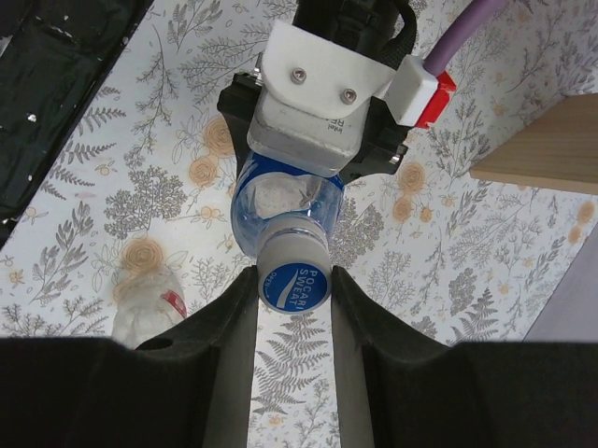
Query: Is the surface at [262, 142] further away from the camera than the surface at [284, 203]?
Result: no
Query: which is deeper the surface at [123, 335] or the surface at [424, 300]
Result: surface at [424, 300]
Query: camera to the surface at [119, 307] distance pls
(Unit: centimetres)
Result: 31.4
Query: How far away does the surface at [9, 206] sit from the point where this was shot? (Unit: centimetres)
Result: 32.5
